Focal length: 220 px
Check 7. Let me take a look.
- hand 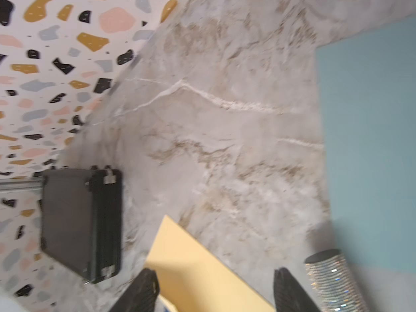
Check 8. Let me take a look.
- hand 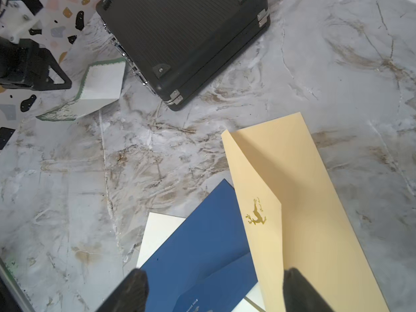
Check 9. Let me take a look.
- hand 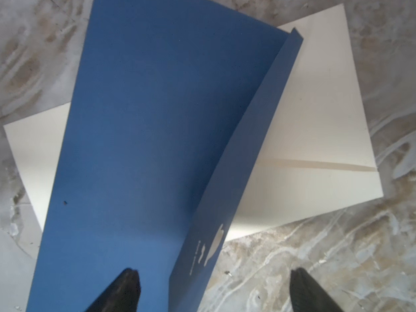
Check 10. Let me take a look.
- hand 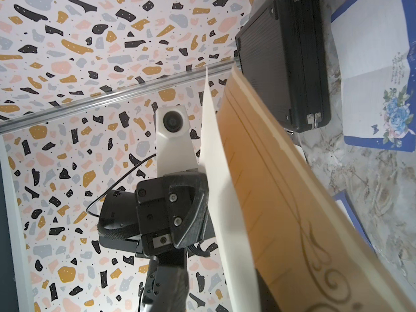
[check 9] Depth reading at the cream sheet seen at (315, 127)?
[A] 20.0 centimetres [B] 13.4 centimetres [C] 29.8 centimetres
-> [B] 13.4 centimetres
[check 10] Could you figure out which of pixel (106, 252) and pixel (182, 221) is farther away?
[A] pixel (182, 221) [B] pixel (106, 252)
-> [B] pixel (106, 252)
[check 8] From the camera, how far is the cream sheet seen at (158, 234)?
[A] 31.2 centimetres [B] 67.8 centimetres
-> [A] 31.2 centimetres
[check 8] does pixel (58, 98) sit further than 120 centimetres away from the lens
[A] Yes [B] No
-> [B] No
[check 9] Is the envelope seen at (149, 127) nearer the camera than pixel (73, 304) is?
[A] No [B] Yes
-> [B] Yes
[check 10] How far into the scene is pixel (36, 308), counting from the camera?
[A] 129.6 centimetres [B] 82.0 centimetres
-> [B] 82.0 centimetres
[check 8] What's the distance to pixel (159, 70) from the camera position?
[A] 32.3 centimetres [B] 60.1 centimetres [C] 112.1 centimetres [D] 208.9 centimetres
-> [A] 32.3 centimetres
